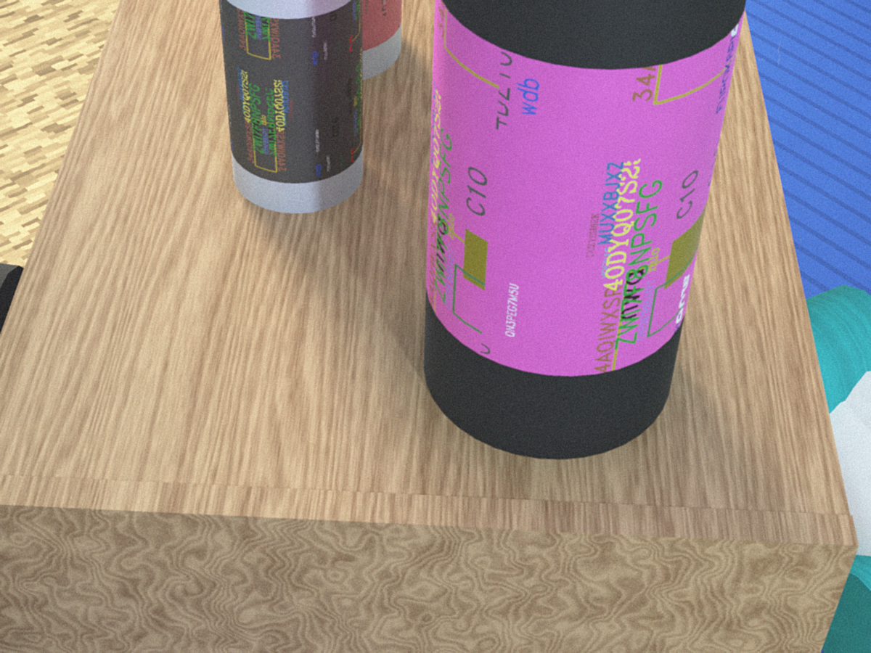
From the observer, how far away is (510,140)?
1.373 feet

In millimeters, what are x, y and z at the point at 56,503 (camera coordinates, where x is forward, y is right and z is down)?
(482, -122, 57)

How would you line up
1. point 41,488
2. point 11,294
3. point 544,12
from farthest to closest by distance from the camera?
point 11,294, point 41,488, point 544,12

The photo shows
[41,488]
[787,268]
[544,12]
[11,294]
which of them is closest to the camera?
[544,12]

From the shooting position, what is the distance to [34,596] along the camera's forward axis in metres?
0.515

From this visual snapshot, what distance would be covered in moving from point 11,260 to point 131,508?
77.52 inches

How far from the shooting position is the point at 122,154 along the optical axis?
616mm

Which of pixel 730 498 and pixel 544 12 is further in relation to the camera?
pixel 730 498

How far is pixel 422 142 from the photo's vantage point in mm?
628

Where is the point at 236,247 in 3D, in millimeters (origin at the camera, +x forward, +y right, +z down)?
(576, -76, -30)

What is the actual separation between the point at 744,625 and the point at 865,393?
29.7 centimetres

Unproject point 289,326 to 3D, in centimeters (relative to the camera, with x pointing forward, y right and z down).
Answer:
(54.5, -5.3, 0.0)

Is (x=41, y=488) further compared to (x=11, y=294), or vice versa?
(x=11, y=294)

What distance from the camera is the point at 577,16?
38.5 centimetres

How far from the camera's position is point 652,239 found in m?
0.443

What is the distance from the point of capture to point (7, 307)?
0.949 m

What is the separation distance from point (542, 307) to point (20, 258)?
6.660ft

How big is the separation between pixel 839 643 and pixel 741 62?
31.3 cm

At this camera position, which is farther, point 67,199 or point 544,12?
point 67,199

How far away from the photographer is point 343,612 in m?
0.514

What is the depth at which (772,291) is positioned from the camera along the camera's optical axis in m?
0.566

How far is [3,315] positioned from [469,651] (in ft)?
1.699

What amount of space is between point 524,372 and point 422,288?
96mm
